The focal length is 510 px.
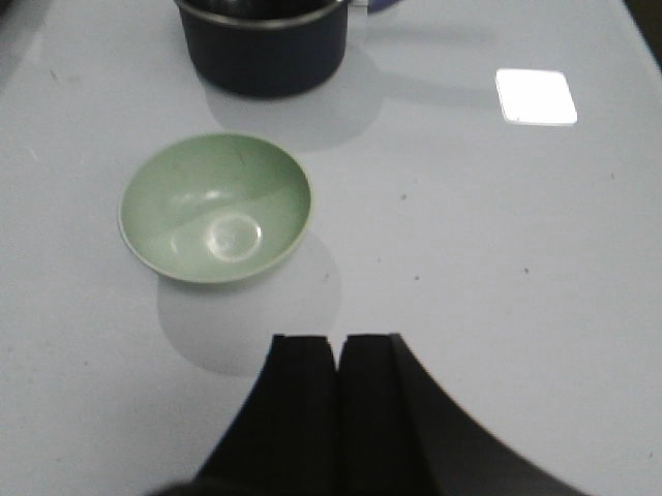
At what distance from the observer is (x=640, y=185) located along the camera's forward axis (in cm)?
46.7

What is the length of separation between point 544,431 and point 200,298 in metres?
0.257

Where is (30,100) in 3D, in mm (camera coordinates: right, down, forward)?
(-278, -127, 481)

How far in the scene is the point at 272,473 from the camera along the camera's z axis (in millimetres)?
73

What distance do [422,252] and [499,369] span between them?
0.106 metres

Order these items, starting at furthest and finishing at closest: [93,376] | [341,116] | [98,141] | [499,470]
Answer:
[341,116] → [98,141] → [93,376] → [499,470]

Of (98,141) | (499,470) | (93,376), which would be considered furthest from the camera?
(98,141)

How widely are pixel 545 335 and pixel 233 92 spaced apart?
0.353 meters

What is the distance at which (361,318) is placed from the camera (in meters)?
0.379

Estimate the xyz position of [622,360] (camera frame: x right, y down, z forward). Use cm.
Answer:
(21.3, 9.0, 37.2)

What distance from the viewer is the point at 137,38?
0.540 metres

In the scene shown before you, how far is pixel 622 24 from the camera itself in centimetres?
60.5

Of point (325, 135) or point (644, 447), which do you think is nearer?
point (644, 447)

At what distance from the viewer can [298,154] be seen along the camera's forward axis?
18.42 inches

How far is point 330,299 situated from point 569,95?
0.344 meters

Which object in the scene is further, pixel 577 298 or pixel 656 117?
pixel 656 117

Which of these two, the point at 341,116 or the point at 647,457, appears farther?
the point at 341,116

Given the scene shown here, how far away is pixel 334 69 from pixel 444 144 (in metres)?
0.138

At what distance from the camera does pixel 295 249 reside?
1.161 ft

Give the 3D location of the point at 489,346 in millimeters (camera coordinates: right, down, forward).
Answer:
(118, 81, 372)

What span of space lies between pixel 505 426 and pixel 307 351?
284mm

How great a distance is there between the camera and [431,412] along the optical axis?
0.086 m

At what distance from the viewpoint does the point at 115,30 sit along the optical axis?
545 millimetres
